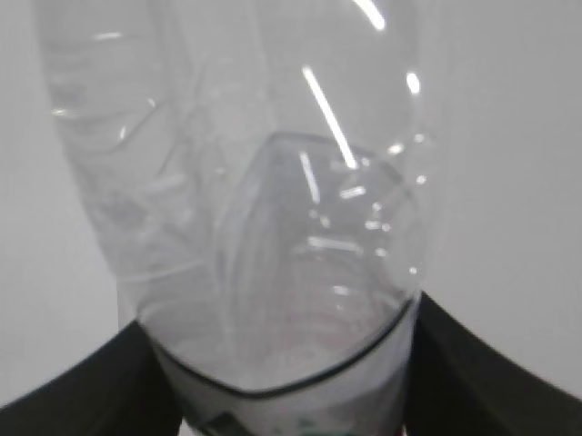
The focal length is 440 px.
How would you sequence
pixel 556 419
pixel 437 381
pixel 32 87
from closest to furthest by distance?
pixel 556 419
pixel 437 381
pixel 32 87

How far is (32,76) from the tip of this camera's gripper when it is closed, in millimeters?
352

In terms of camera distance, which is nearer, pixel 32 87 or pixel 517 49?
pixel 517 49

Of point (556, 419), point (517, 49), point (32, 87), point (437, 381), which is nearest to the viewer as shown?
point (556, 419)

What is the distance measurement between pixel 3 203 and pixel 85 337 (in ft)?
0.502

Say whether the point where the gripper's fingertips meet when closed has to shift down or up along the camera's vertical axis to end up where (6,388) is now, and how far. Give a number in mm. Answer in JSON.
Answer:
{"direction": "down", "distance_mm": 106}

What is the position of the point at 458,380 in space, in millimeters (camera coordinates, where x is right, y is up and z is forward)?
(27, -29, 73)

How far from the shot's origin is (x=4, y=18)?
341 mm

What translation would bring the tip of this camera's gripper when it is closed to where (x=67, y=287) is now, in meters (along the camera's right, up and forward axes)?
(-0.197, -0.050, 0.273)

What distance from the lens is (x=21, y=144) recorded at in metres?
0.349

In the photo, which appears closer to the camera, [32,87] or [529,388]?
[529,388]

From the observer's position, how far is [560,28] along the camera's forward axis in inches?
11.47

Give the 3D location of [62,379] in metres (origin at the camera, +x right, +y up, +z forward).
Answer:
(-0.038, -0.029, 0.074)

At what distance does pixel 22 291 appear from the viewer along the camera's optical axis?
1.112 feet

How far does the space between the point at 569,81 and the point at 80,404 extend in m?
0.326

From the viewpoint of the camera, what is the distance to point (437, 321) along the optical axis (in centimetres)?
9.3

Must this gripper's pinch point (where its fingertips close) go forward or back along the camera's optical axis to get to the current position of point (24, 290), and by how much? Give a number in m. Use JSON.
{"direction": "forward", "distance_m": 0.220}

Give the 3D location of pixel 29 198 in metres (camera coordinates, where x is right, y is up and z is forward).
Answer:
(-0.208, 0.002, 0.355)

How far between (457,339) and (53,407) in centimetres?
7.0

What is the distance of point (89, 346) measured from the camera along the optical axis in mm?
420

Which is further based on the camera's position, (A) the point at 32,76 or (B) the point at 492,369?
(A) the point at 32,76

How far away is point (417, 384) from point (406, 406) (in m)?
0.011

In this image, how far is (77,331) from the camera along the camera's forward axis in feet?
1.324

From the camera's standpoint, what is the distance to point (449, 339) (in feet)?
0.281

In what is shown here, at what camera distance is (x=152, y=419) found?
0.082 metres

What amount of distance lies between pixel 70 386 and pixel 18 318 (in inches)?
12.42
